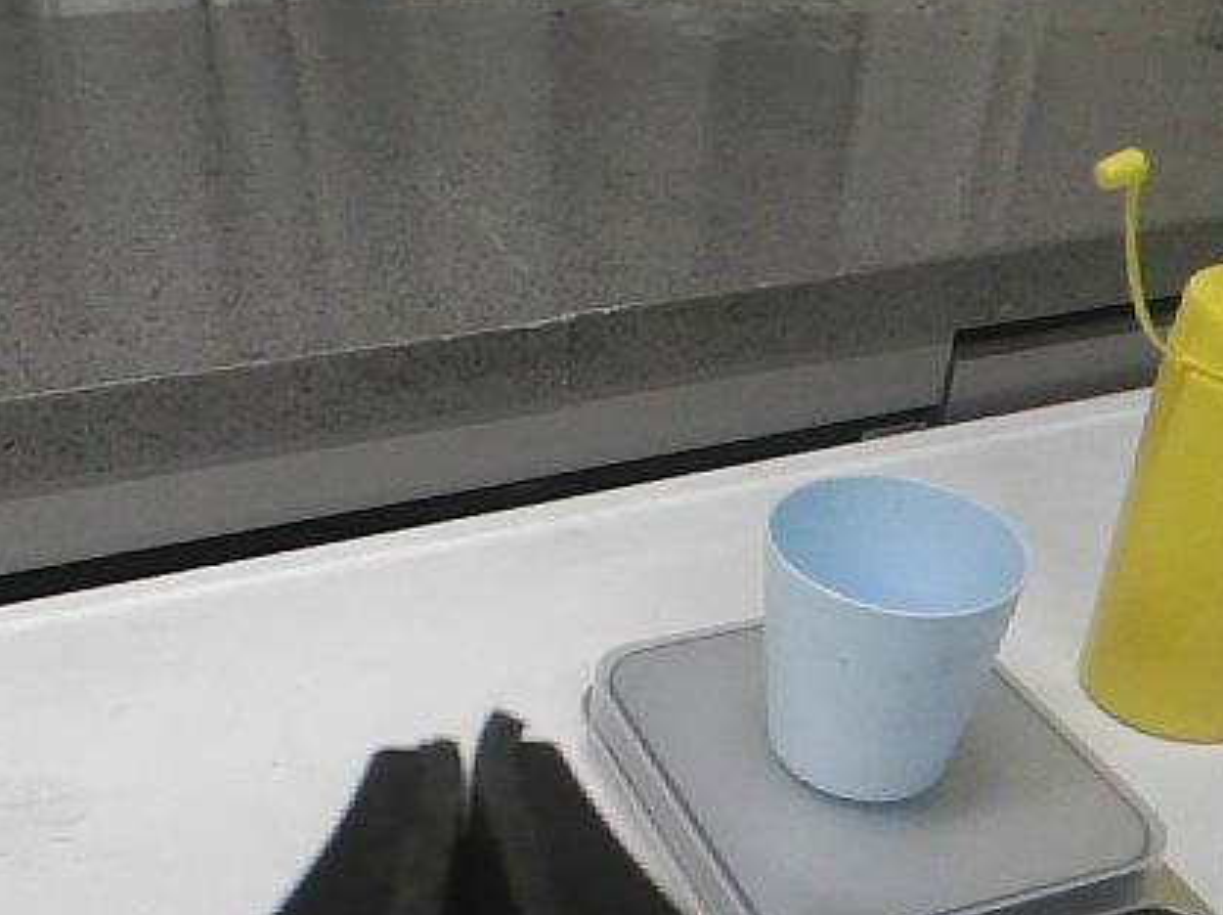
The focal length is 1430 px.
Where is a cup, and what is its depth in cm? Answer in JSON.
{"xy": [893, 573], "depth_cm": 46.6}
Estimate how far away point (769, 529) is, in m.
0.444
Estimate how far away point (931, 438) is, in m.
0.724
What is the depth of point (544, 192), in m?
0.755
